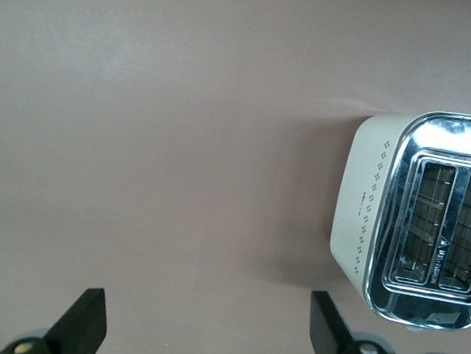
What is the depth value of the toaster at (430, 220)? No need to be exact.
The toaster at (430, 220) sits about 395 millimeters away.
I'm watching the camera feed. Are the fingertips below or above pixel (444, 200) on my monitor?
In the picture, the fingertips are below pixel (444, 200).
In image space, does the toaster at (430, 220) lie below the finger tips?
No.
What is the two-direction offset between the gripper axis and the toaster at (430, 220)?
Move 237 millimeters to the right and 23 millimeters down.
